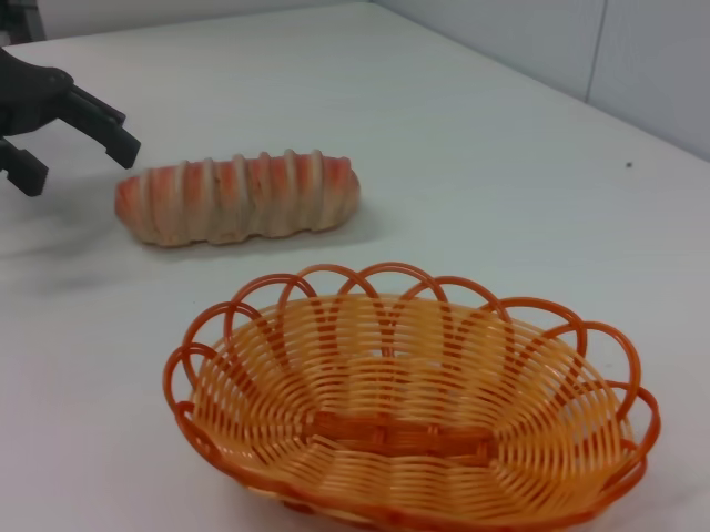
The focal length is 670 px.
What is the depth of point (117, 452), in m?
0.28
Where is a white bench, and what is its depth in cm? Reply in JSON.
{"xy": [488, 155], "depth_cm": 51.0}
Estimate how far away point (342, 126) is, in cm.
55.9
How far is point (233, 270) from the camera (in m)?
0.39
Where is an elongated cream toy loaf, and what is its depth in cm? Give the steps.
Location: (239, 198)
Endpoints: (115, 213), (360, 185)
Size in pixels = √((360 − 115)² + (213 − 185)²) = 247 px
True size ≈ 14.4 cm
Depth = focal length × true size ÷ size in pixels = 670 × 14.4 ÷ 247 = 39.1 cm
